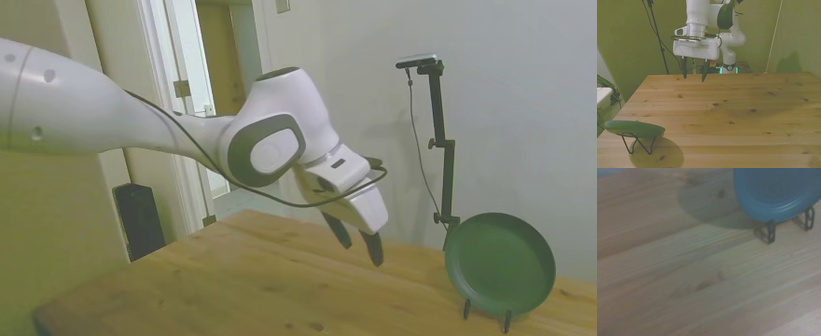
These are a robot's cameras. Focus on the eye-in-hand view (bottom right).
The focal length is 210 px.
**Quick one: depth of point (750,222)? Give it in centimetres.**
39.7 cm

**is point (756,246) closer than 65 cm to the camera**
yes

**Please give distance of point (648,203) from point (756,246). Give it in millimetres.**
217 mm

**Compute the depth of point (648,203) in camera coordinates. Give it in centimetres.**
40.9 cm

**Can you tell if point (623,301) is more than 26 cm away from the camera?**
yes

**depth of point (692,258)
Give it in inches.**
14.2 in

